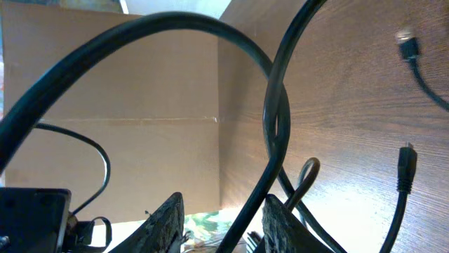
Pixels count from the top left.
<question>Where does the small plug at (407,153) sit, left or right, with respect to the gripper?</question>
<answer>Right.</answer>
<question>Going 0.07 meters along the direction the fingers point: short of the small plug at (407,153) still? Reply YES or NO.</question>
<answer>YES.</answer>
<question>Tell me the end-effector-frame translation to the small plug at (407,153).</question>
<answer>0.203 meters to the right, 0.060 meters down and 0.143 meters forward.</answer>
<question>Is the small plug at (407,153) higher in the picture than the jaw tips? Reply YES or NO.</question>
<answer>YES.</answer>
